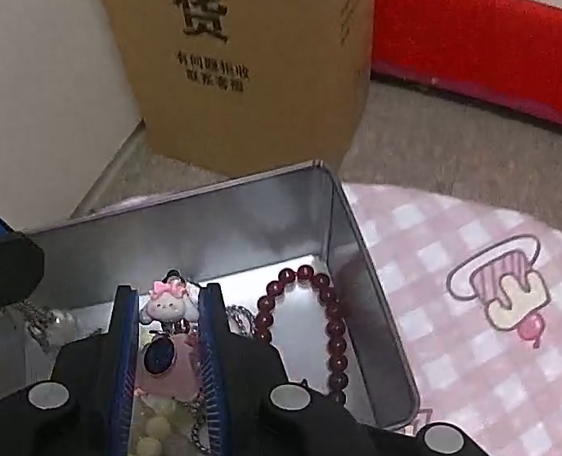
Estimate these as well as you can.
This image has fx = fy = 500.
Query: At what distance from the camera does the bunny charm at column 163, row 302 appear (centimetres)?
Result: 13.3 cm.
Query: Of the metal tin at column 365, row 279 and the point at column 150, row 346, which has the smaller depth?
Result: The point at column 150, row 346.
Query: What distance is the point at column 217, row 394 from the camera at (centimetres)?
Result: 8.7 cm.
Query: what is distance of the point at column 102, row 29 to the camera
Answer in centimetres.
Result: 89.2 cm.
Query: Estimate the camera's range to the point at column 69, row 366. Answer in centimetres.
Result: 8.7 cm.
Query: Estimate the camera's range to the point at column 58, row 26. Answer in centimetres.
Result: 77.7 cm.
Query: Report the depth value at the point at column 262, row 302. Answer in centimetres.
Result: 21.5 cm.
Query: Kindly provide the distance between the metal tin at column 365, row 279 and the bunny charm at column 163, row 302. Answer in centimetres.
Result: 6.3 cm.
